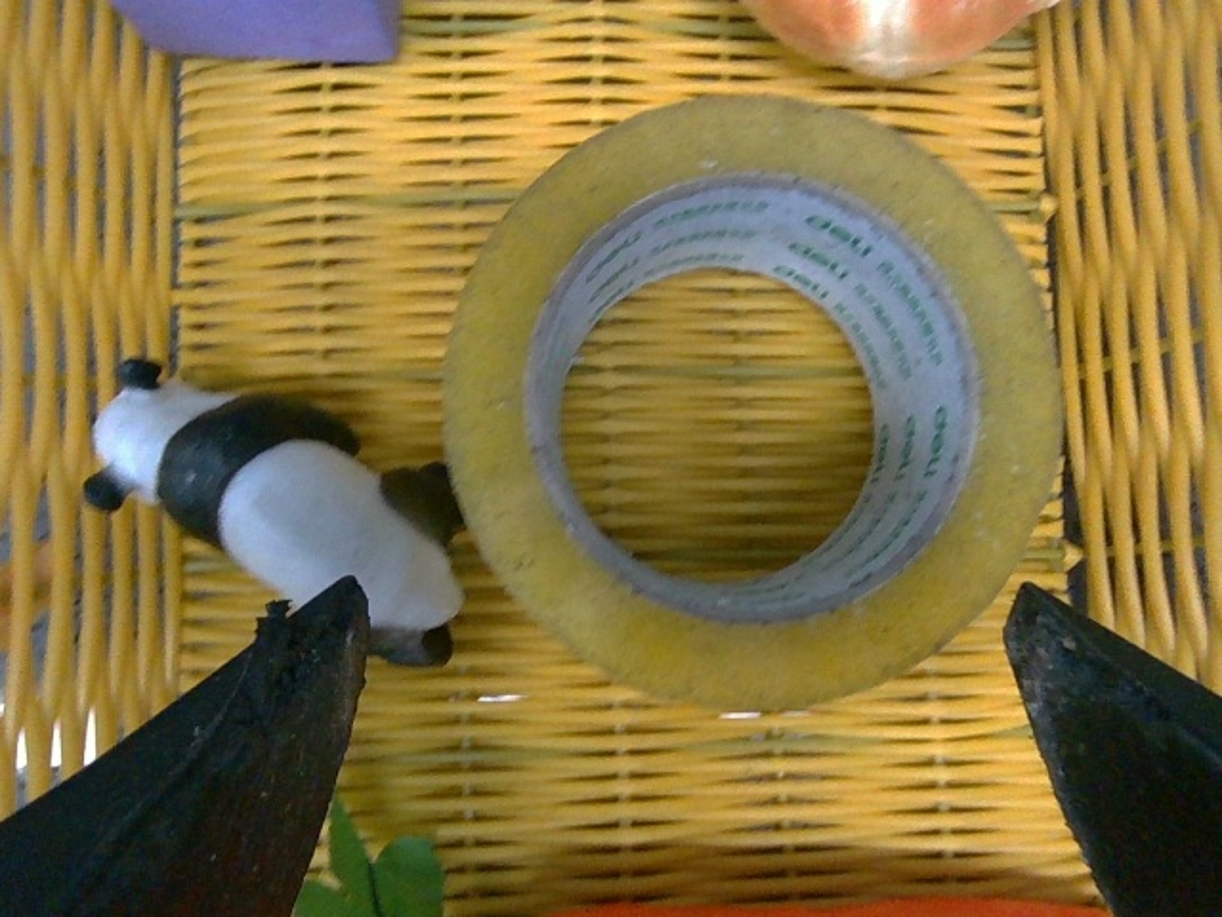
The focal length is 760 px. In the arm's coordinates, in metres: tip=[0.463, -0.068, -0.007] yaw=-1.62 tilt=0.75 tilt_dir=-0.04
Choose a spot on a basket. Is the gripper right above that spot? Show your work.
Basket: at (270, 228)
Where the gripper would land: (668, 617)
Error right in the picture ≈ -0.095 m
Error up in the picture ≈ 0.093 m
Picture right, in the arm's axes = (cos(yaw), sin(yaw)) = (cos(-1.62), sin(-1.62)) = (-0.049, -0.999)
Picture up, in the arm's axes = (-sin(yaw), cos(yaw)) = (0.999, -0.049)
Move = error right × picture right + error up × picture up = -0.095 × (-0.049, -0.999) + 0.093 × (0.999, -0.049) = (0.098, 0.090) m
New position = tip + move = (0.463, -0.068) + (0.098, 0.090) = (0.561, 0.022) m
Distance to move = √(0.098² + 0.090²) = 0.133 m
Lined up (within 0.02 m)? 0.133 ≥ 0.02, so no
